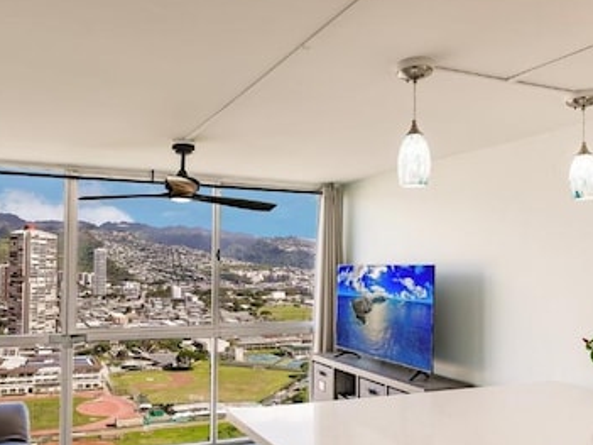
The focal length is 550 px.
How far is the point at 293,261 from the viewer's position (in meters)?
5.19

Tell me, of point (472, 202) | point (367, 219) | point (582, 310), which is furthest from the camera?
point (367, 219)

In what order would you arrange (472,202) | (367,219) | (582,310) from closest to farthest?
(582,310)
(472,202)
(367,219)

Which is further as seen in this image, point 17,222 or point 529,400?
point 17,222

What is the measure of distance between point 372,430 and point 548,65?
151cm

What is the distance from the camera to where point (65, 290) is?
4.13 m

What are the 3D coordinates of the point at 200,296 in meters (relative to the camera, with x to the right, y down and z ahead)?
(-0.85, 0.66, 4.73)

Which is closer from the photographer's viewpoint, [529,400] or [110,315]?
[529,400]

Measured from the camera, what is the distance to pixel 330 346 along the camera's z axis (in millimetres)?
4981

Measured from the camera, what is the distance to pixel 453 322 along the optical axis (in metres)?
3.86

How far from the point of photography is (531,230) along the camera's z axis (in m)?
3.36

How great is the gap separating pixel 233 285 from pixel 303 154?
1582 mm

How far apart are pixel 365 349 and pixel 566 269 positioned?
1.66 m

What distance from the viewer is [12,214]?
404 cm

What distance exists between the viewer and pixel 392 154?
3886 mm

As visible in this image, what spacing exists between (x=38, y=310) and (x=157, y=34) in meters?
3.02

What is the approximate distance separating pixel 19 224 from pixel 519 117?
349cm

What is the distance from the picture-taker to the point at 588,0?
1.70 meters

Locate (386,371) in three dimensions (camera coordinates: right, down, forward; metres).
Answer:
(0.65, 1.10, 4.05)

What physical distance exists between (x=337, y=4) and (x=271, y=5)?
0.19 m

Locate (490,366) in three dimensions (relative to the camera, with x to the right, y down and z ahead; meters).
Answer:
(1.21, 0.91, 3.56)

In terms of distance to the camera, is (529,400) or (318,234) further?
(318,234)

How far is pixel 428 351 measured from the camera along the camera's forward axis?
12.2ft
